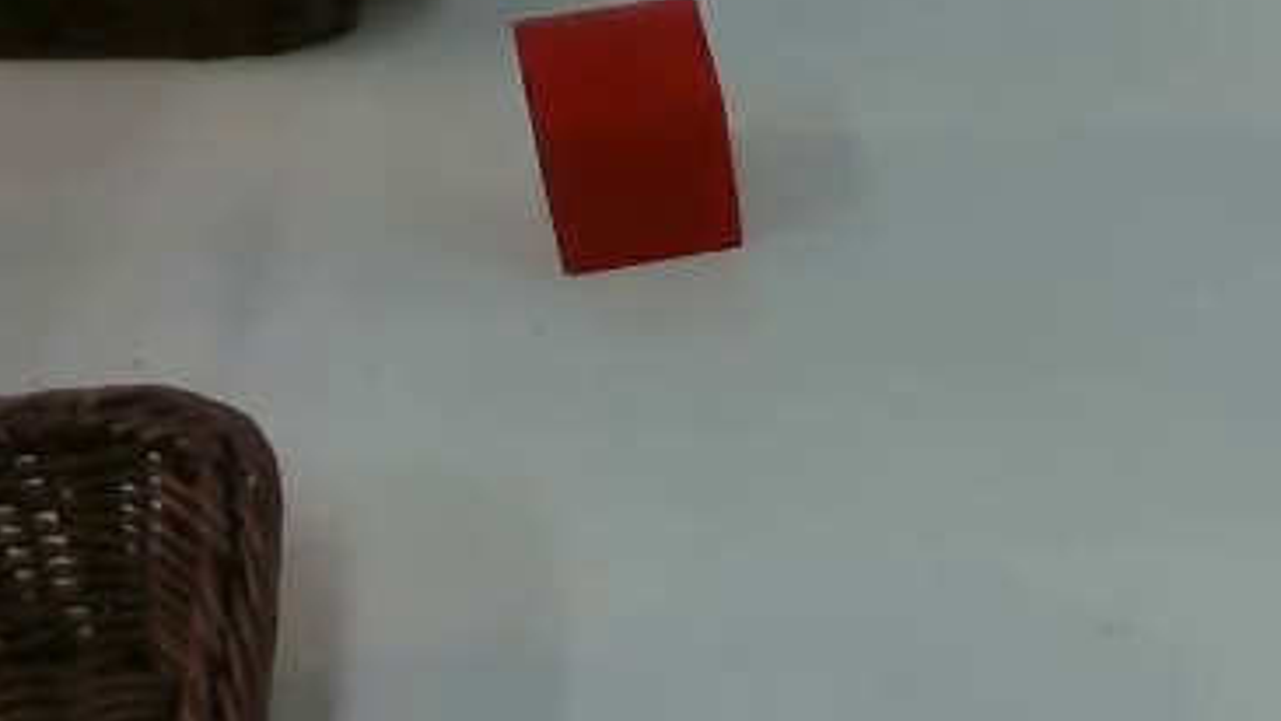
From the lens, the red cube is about 53 cm away.
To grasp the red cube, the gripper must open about 5 cm.
